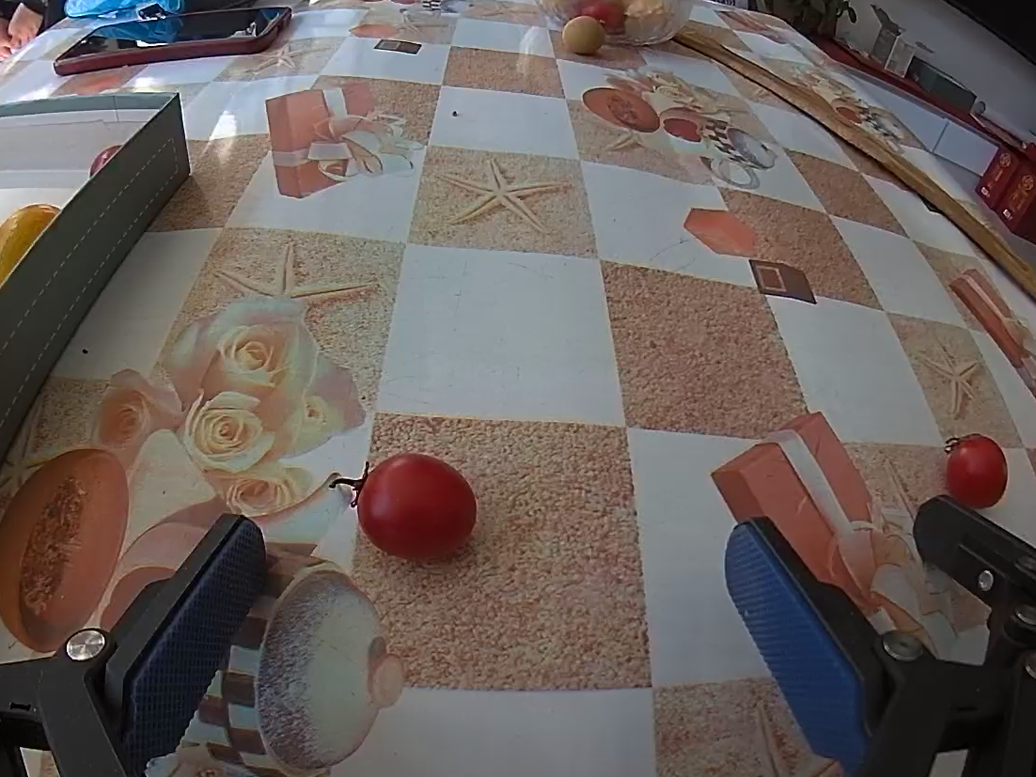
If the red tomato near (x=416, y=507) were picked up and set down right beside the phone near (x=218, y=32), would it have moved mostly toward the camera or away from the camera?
away from the camera
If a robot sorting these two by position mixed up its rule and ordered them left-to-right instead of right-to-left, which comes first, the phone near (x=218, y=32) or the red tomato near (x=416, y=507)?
the phone
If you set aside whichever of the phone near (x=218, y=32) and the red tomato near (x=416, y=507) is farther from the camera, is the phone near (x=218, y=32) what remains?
no
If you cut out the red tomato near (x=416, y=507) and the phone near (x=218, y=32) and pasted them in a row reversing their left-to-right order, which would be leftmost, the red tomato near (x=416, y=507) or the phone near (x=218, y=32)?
the red tomato
